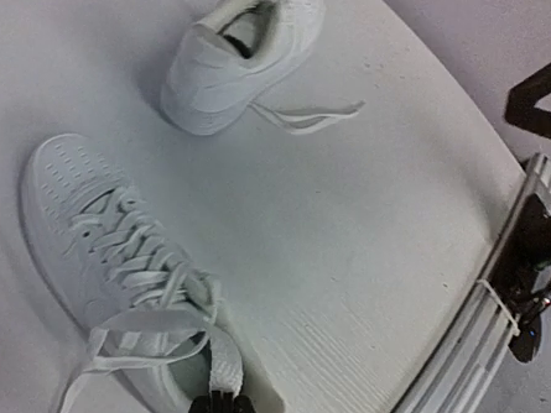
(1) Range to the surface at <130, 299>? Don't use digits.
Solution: Twenty-four centimetres
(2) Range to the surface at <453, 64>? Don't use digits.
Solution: Sixty-two centimetres
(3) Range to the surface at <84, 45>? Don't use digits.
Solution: Thirty-nine centimetres
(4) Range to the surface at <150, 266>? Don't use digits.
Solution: Twenty-five centimetres
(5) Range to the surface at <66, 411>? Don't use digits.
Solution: Twenty-eight centimetres
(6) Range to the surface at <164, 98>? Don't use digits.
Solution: Thirty-eight centimetres
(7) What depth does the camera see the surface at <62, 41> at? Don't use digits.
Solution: Thirty-eight centimetres
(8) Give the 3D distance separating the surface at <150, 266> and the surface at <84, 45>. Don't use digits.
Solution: Twenty-eight centimetres
